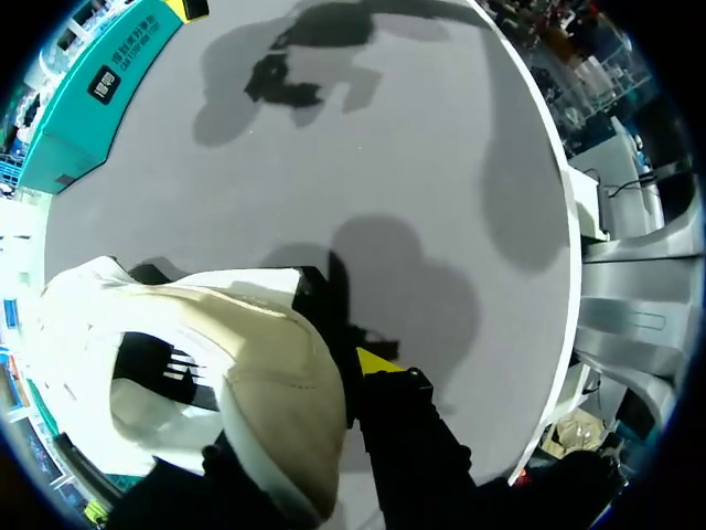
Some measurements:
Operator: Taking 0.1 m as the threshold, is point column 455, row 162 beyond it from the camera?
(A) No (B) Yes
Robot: (B) Yes
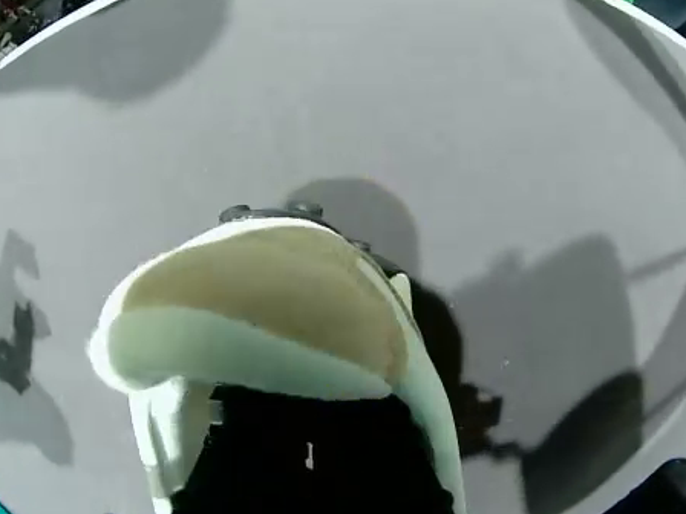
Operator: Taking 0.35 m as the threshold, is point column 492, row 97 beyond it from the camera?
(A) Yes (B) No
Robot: (B) No
